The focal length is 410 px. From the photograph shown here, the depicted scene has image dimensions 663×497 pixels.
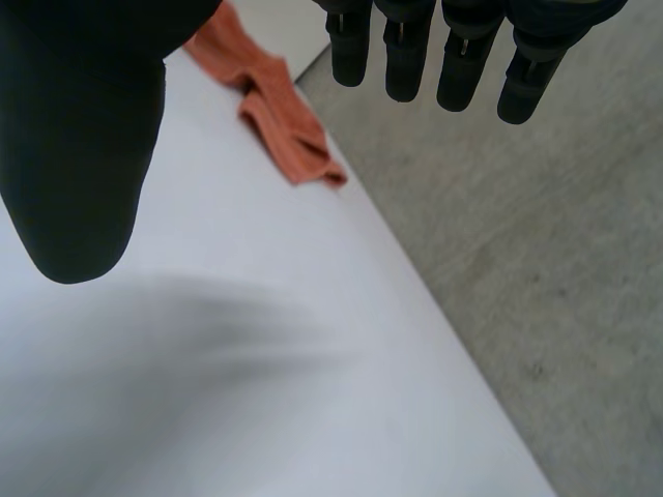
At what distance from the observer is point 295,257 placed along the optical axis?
0.398 meters

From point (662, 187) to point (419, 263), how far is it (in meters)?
0.358

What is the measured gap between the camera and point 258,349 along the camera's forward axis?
0.908ft

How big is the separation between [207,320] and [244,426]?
2.71 inches

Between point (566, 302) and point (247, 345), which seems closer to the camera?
point (247, 345)

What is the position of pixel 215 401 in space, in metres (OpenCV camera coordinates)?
(-0.062, 0.086, 0.225)

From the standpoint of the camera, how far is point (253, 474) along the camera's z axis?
213 millimetres

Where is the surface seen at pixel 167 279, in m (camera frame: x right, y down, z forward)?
(-0.100, 0.021, 0.255)

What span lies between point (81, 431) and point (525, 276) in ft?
1.997

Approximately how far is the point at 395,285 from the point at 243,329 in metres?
0.334

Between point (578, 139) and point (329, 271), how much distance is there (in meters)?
0.456

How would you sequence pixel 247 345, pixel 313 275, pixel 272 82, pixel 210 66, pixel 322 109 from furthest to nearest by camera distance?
pixel 322 109
pixel 272 82
pixel 210 66
pixel 313 275
pixel 247 345

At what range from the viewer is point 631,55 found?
591mm

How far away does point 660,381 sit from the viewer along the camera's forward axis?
512 millimetres

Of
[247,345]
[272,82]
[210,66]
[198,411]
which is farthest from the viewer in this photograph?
[272,82]

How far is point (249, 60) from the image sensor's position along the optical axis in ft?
2.176

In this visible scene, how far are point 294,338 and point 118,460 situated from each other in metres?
0.159

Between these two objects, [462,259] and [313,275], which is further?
[462,259]

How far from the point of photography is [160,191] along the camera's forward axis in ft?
1.001

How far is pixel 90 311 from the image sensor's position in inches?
7.98

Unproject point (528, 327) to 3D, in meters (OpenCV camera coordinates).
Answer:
(0.300, 0.123, 0.607)

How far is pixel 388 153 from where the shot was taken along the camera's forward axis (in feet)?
2.616
